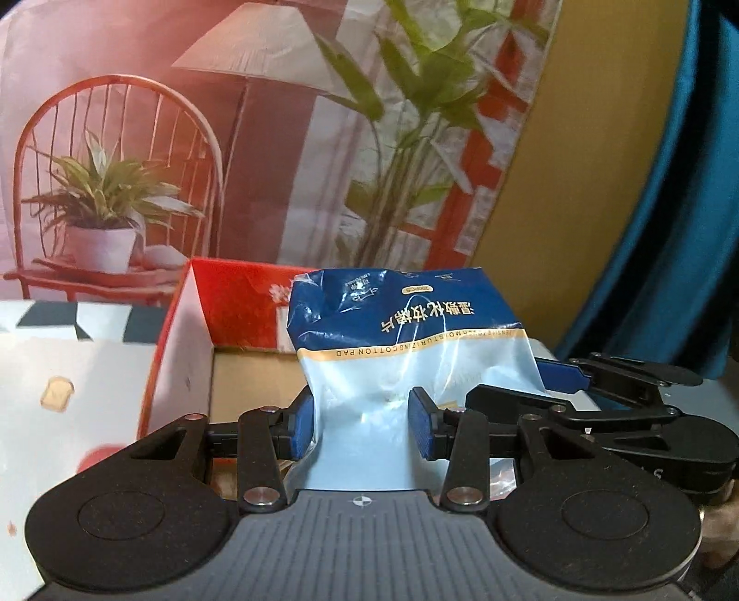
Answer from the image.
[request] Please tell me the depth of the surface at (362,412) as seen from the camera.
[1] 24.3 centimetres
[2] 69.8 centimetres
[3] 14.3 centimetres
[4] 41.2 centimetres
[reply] 3
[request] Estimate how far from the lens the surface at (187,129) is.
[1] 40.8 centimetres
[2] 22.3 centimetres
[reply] 1
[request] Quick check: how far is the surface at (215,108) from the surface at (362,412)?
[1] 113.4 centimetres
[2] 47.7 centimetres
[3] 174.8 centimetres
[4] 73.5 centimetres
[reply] 2
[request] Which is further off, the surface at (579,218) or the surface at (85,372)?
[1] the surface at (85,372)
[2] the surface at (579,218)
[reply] 2
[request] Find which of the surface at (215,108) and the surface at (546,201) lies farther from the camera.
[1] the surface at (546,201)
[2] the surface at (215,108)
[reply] 1
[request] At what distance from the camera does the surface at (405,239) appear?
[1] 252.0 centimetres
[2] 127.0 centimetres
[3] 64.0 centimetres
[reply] 3
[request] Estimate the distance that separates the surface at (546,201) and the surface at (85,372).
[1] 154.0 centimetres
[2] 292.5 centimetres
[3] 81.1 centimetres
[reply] 3
